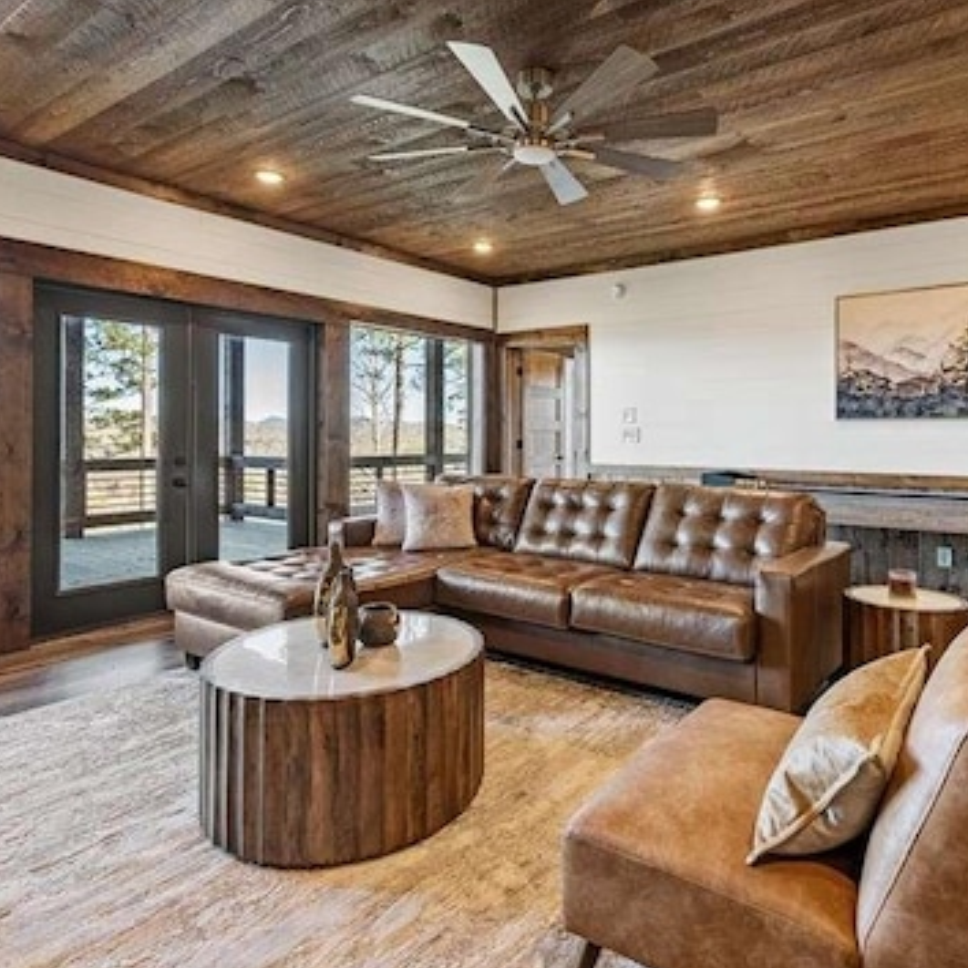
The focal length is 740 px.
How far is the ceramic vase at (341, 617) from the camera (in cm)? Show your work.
Endpoints: (345, 565), (340, 670)
Actual span ≈ 35.0 cm
Span in pixels = √((345 - 340)² + (670 - 565)²) = 105 px
Distance = focal length × actual span / span in pixels = 740 × 35.0 / 105 = 246.7 cm
